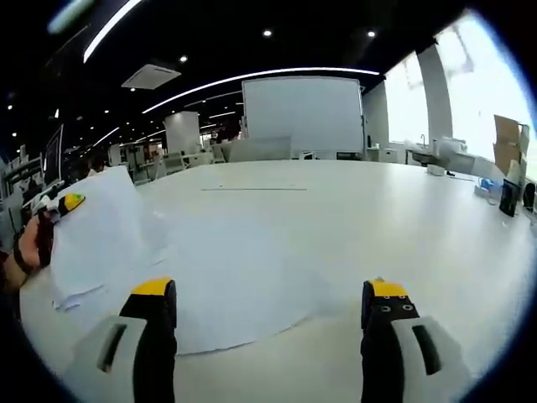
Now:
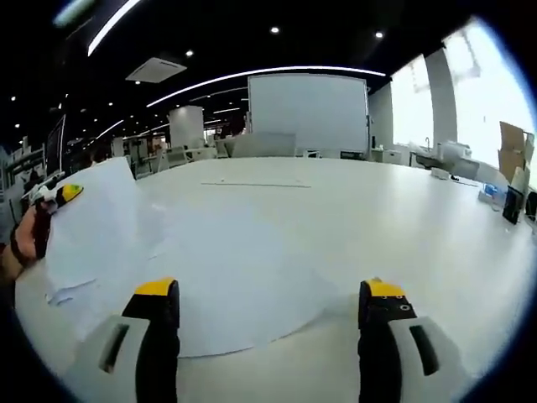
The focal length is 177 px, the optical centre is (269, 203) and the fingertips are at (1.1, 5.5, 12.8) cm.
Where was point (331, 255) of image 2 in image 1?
[329, 256]
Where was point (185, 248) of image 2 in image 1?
[186, 253]
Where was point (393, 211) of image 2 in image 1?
[391, 211]
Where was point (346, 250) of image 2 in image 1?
[344, 250]
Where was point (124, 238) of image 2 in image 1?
[127, 245]
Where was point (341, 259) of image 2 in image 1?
[339, 259]
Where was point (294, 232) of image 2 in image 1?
[293, 234]
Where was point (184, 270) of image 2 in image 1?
[186, 274]
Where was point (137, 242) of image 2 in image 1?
[139, 248]
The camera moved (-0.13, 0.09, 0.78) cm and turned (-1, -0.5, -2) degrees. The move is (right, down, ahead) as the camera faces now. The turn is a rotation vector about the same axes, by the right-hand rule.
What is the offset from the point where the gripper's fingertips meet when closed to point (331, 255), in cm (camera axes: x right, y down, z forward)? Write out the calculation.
In image 1: (329, 256)
Lens distortion: small
Corrected for the turn = (329, 256) rotated by (1, 0.5, 2) degrees = (329, 255)
Disparity in x = 329 - 331 = -2 px, too small to triangulate
Depth by eye ~ 16.4 cm
Right of the camera ~ 6.3 cm
Down from the camera ~ 5.2 cm
From the fingertips = (right, down, depth) - fingertips = (6.3, 5.2, 16.4) - (1.1, 5.5, 12.8) = (5.2, -0.3, 3.6) cm
Would closing now pinch that exact spot? no
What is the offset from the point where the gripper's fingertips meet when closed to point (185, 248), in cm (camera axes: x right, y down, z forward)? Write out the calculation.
In image 1: (186, 253)
Lens distortion: too large to triangulate
Depth by eye ~ 18.3 cm
Right of the camera ~ -9.7 cm
Down from the camera ~ 5.2 cm
From the fingertips = (right, down, depth) - fingertips = (-9.7, 5.2, 18.3) - (1.1, 5.5, 12.8) = (-10.8, -0.3, 5.5) cm
Would closing now pinch that exact spot? no
